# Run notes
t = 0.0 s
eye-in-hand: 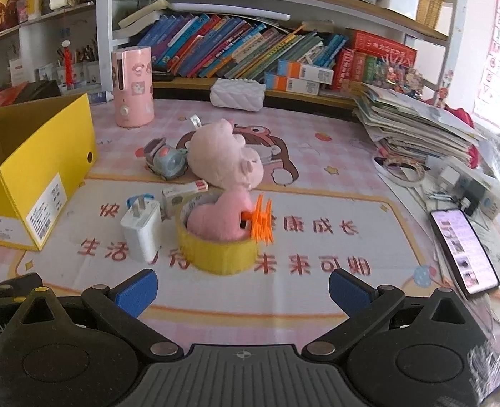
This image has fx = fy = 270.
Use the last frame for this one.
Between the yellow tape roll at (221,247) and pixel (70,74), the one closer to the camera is the yellow tape roll at (221,247).
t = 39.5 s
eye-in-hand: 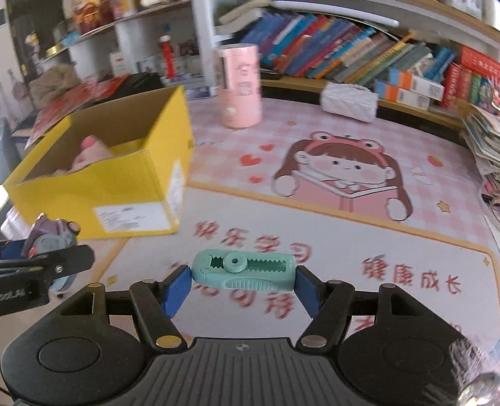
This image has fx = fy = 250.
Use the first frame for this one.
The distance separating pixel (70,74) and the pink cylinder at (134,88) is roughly 362 millimeters.
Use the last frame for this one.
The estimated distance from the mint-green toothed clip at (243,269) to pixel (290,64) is 619 millimeters.
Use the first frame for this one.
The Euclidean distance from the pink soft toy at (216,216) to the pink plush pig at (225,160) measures 102 millimeters.
